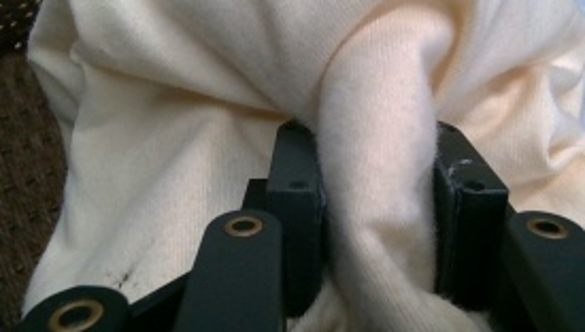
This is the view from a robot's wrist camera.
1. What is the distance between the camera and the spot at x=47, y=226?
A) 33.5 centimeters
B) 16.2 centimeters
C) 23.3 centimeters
A
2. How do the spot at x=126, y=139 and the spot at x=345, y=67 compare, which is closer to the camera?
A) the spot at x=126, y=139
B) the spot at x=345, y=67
B
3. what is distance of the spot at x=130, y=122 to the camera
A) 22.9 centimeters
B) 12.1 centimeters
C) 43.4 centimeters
B
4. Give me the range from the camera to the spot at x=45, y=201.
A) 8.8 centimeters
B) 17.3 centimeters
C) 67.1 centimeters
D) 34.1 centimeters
D
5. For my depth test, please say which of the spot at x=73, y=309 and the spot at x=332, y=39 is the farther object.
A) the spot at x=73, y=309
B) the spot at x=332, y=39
B
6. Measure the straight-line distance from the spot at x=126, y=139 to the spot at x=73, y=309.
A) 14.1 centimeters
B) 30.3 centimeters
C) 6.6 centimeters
C
